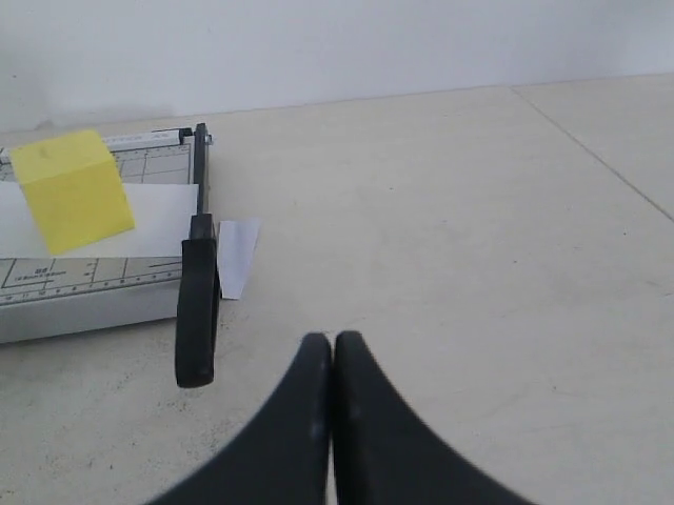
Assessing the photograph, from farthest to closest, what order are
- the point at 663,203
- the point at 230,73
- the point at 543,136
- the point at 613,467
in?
1. the point at 230,73
2. the point at 543,136
3. the point at 663,203
4. the point at 613,467

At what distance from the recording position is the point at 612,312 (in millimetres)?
356

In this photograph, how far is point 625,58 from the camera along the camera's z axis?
0.69 metres

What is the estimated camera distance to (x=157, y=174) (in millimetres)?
459

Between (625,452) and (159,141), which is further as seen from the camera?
(159,141)

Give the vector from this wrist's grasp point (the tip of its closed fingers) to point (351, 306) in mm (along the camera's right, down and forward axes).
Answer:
(12, 23, 250)

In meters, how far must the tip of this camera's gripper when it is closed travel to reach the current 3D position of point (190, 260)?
0.22

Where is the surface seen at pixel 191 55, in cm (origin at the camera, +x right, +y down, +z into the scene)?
(-16.6, -20.1, 59.9)

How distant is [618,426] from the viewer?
288 millimetres

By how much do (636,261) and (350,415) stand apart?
386 millimetres

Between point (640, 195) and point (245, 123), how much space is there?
16.64 inches

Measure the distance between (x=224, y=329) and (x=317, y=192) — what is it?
18.3cm

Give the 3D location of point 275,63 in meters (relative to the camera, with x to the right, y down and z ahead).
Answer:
(-0.072, -0.198, 0.619)

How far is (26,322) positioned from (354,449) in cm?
33.6

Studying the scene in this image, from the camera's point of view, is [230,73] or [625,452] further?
[230,73]

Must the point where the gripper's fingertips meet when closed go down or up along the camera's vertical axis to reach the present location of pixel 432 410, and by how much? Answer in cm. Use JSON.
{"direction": "down", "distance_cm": 7.2}

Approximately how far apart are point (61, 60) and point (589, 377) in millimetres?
598

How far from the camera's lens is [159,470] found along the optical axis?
279 millimetres

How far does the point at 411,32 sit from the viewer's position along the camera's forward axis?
0.62 m

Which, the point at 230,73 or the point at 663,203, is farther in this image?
the point at 230,73

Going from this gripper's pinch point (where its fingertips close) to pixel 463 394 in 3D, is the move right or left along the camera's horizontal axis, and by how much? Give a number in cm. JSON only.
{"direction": "right", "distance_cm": 7.6}

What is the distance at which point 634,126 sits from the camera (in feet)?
1.89

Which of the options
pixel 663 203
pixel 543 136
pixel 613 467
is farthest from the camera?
pixel 543 136

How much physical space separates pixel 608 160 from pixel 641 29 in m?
0.27

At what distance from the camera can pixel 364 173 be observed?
520 millimetres

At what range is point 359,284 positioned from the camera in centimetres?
38.9

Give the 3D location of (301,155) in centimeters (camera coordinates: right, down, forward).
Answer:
(-3.6, -8.0, 55.3)
